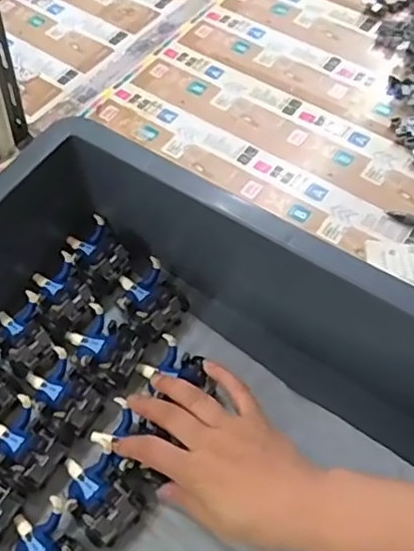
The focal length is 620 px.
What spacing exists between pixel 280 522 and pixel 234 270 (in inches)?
7.42

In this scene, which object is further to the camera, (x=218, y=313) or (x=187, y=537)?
(x=218, y=313)

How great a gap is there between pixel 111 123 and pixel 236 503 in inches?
17.74

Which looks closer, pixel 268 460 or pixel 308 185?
pixel 268 460

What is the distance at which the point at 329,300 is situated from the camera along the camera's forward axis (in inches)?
18.02

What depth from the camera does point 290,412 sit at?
50.1cm

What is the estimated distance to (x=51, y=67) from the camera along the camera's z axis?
2.415 feet

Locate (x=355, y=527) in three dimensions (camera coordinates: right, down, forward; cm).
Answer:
(8.4, 14.4, 36.7)

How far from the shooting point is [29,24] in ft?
2.53

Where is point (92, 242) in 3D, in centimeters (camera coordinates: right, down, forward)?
(-10.4, -3.0, 55.3)

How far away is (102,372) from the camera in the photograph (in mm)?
474

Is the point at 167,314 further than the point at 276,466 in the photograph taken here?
Yes

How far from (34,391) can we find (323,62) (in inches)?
20.96

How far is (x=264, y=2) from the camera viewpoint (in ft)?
2.73

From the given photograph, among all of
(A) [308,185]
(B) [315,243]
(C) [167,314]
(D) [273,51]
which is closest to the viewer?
(B) [315,243]

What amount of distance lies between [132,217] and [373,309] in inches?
8.28

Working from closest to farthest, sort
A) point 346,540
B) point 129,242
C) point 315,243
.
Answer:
1. point 346,540
2. point 315,243
3. point 129,242

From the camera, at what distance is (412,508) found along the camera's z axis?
14.33 inches

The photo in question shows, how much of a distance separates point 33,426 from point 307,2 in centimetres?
65.1

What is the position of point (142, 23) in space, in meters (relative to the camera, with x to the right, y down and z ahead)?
(-0.084, -0.323, 0.794)

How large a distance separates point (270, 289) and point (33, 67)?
17.45 inches

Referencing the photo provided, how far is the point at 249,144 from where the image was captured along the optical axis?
68.4 cm

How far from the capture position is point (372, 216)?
2.105 ft
